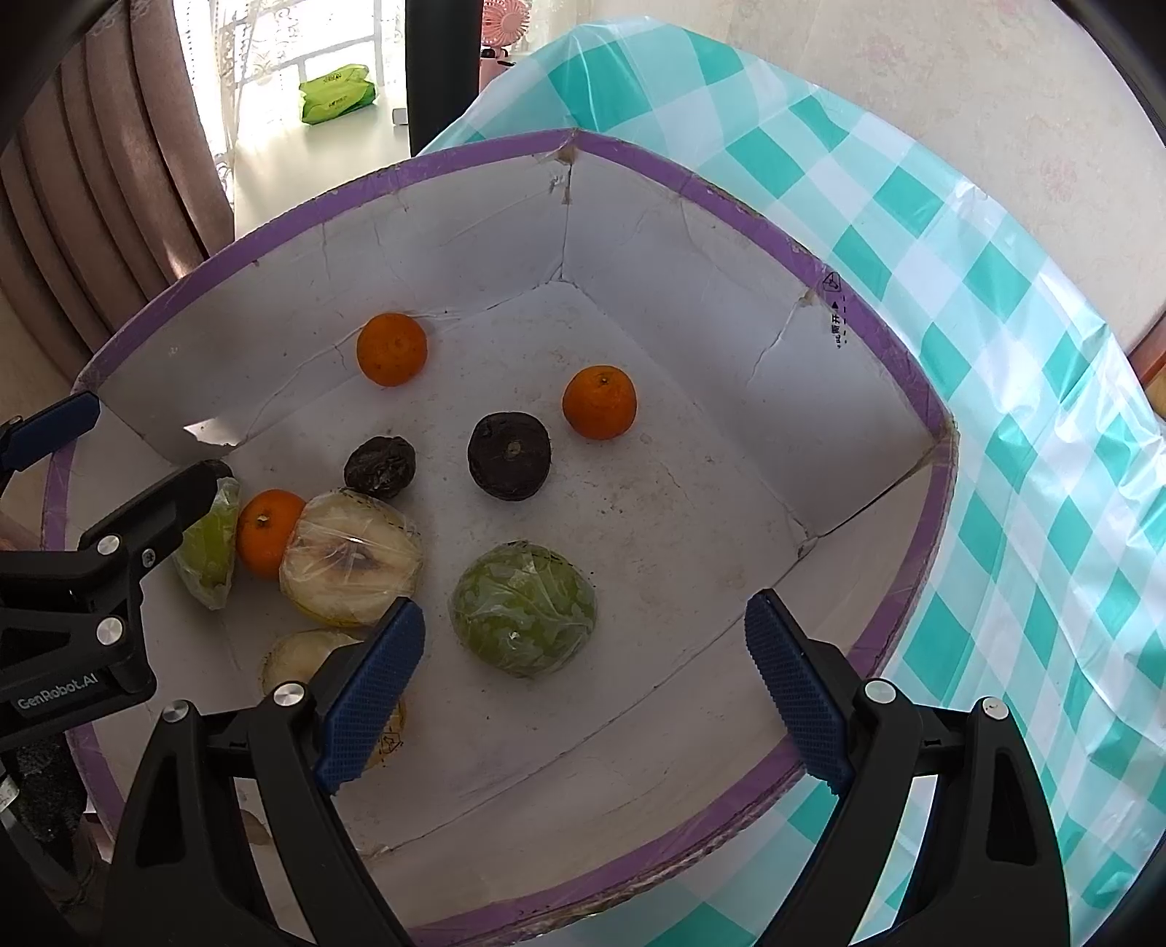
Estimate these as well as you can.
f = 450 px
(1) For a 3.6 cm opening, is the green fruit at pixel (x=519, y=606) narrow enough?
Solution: no
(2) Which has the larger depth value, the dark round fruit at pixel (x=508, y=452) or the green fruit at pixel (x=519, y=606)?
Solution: The dark round fruit is further away.
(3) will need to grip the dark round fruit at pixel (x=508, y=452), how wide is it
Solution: Best guess: 4.0 cm.
